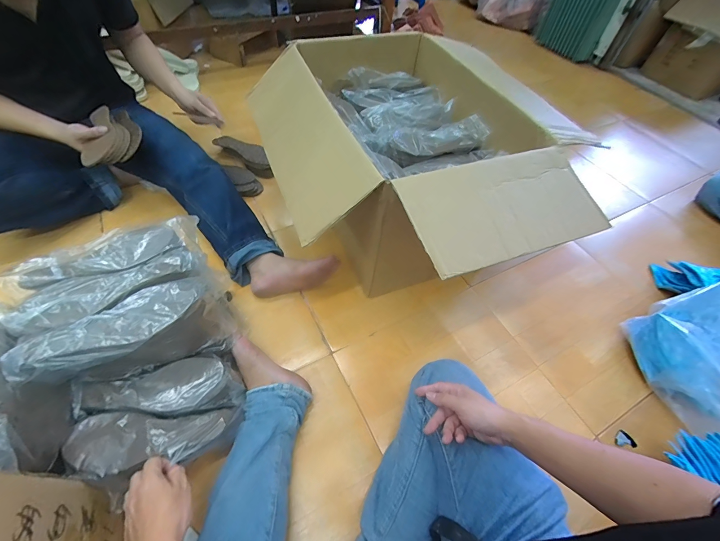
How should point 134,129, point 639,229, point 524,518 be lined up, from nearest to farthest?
point 524,518
point 134,129
point 639,229

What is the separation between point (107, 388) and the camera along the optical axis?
1.762ft

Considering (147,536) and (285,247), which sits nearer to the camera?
(147,536)

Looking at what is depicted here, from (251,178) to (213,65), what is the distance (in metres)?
0.919

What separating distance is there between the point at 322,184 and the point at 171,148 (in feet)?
1.625

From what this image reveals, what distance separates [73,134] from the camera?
747 mm

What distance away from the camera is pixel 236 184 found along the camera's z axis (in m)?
1.001

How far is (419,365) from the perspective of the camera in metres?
0.708

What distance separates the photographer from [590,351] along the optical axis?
0.761m

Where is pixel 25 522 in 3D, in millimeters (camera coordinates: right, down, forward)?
(-361, 272, 352)

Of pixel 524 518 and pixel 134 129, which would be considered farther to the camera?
pixel 134 129

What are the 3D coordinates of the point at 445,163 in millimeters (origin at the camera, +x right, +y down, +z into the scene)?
(201, -249, 763)

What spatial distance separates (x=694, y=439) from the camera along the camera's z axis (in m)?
0.574

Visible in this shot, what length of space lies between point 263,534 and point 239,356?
0.282 meters

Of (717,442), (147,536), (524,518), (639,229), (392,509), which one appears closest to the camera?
(147,536)

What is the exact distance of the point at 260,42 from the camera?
157.4cm

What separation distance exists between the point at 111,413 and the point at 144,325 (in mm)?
180

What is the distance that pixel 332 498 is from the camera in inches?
22.43

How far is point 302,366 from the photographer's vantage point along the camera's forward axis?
0.701 metres

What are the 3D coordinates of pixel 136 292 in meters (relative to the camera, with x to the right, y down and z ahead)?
(-0.347, 0.034, 0.507)

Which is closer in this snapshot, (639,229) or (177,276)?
(177,276)

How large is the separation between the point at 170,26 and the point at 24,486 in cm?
161.2

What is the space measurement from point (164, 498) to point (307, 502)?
25.5cm
